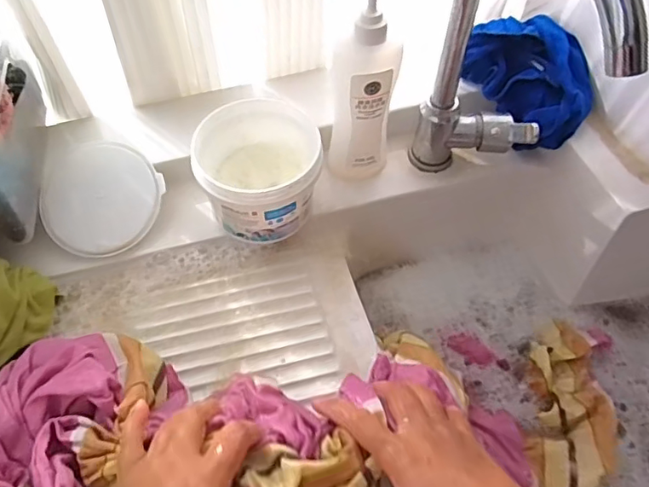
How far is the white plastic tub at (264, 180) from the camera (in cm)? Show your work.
Edges: (256, 98), (256, 244)
Physical size: about 15.4 cm
Size in pixels = 244 - 98 = 146 px
Focal length: about 540 px
Distance = focal length * physical size / size in pixels = 540 * 15.4 / 146 = 57.0 cm
